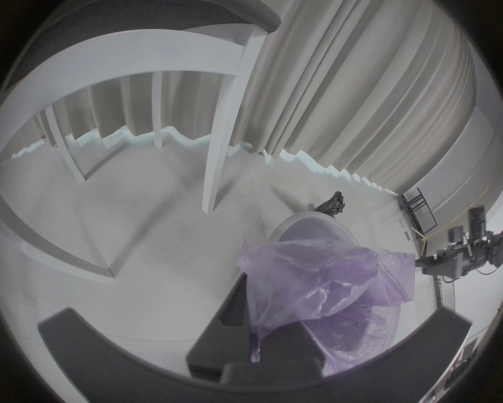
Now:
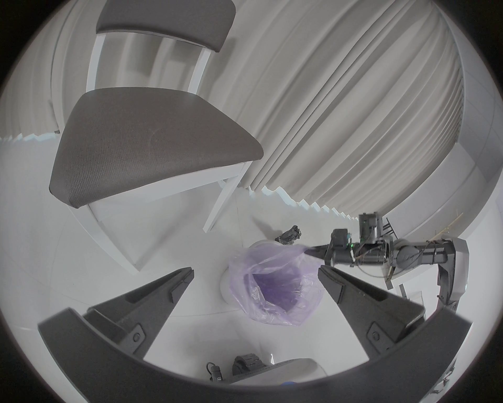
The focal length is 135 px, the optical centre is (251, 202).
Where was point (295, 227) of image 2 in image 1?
[337, 194]
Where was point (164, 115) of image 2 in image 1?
out of view
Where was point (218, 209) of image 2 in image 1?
[215, 168]
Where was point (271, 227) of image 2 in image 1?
[300, 201]
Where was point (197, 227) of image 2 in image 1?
[195, 207]
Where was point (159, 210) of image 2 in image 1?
[141, 191]
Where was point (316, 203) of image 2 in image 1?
[346, 170]
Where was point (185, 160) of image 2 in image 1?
out of view
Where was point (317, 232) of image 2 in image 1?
[353, 204]
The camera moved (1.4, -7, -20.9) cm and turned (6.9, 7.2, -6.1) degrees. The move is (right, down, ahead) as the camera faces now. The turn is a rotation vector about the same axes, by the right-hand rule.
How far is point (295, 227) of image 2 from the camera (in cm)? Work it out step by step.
Same point in image 1: (337, 194)
Lens distortion: too large to triangulate
Depth ≈ 63.7 cm
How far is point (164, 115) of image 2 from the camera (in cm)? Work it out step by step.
Same point in image 1: out of view, so can't triangulate
Depth ≈ 19.8 cm
